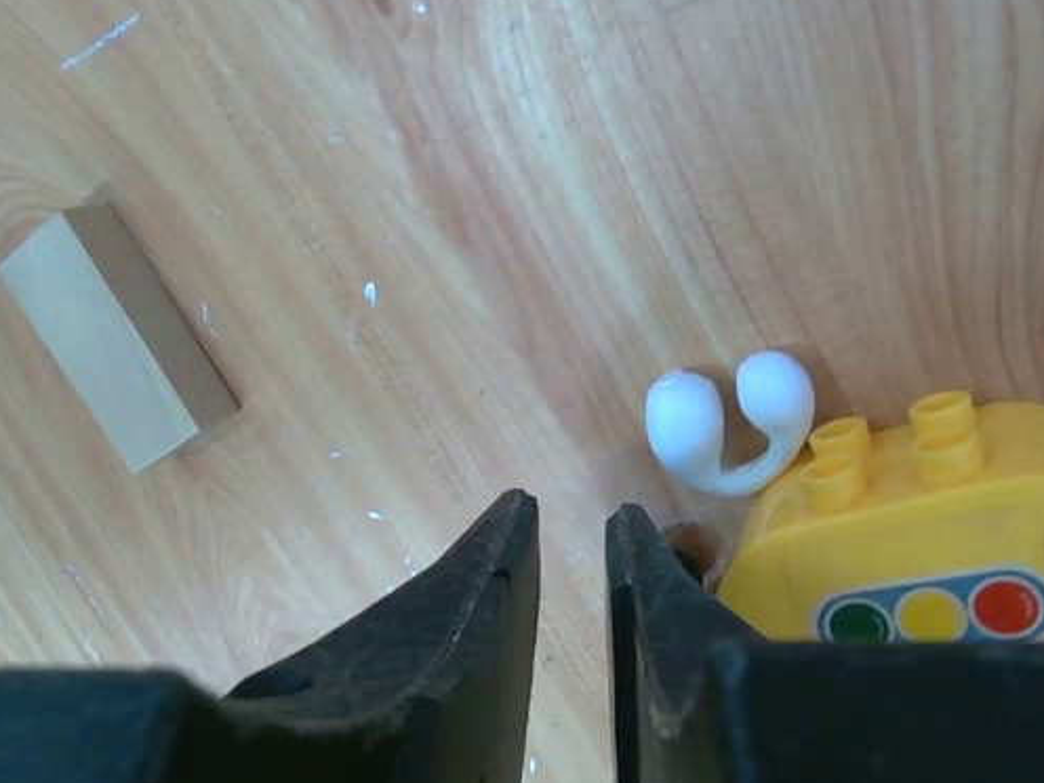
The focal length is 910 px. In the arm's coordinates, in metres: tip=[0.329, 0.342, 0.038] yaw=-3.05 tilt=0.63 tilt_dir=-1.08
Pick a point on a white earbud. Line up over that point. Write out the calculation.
White earbud: pixel (685, 417)
Going straight down, the gripper lands at: (604, 468)
Gap right in the picture ≈ 0.017 m
Gap up in the picture ≈ 0.015 m
Picture right, in the arm's axes = (cos(yaw), sin(yaw)) = (cos(-3.05), sin(-3.05)) = (-0.996, -0.091)
Picture up, in the arm's axes = (-sin(yaw), cos(yaw)) = (0.091, -0.996)
Move = gap right · picture right + gap up · picture up = 0.017 · (-0.996, -0.091) + 0.015 · (0.091, -0.996) = (-0.016, -0.016) m
New position = tip + move = (0.329, 0.342) + (-0.016, -0.016) = (0.313, 0.326) m
Length of the move = √((-0.016)² + (-0.016)²) = 0.023 m
Lined up before the move (within 0.02 m)? 0.023 ≥ 0.02, so no
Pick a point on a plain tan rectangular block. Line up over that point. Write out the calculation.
Plain tan rectangular block: pixel (78, 276)
Going straight down, the gripper lands at: (604, 468)
Gap right in the picture ≈ -0.104 m
Gap up in the picture ≈ 0.034 m
Picture right, in the arm's axes = (cos(yaw), sin(yaw)) = (cos(-3.05), sin(-3.05)) = (-0.996, -0.091)
Picture up, in the arm's axes = (-sin(yaw), cos(yaw)) = (0.091, -0.996)
Move = gap right · picture right + gap up · picture up = -0.104 · (-0.996, -0.091) + 0.034 · (0.091, -0.996) = (0.107, -0.024) m
New position = tip + move = (0.329, 0.342) + (0.107, -0.024) = (0.436, 0.318) m
Length of the move = √(0.107² + (-0.024)²) = 0.110 m
Lined up before the move (within 0.02 m)? 0.110 ≥ 0.02, so no
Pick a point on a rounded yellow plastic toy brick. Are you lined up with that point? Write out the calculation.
Rounded yellow plastic toy brick: pixel (946, 529)
Going straight down, the gripper lands at: (604, 468)
Gap right in the picture ≈ 0.056 m
Gap up in the picture ≈ 0.010 m, ignoring height (the point only appears below the landing spot because of the viewpoint)
Picture right, in the arm's axes = (cos(yaw), sin(yaw)) = (cos(-3.05), sin(-3.05)) = (-0.996, -0.091)
Picture up, in the arm's axes = (-sin(yaw), cos(yaw)) = (0.091, -0.996)
Move = gap right · picture right + gap up · picture up = 0.056 · (-0.996, -0.091) + 0.010 · (0.091, -0.996) = (-0.055, -0.015) m
New position = tip + move = (0.329, 0.342) + (-0.055, -0.015) = (0.274, 0.327) m
Length of the move = √((-0.055)² + (-0.015)²) = 0.057 m
Lined up (within 0.02 m)? 0.057 ≥ 0.02, so no
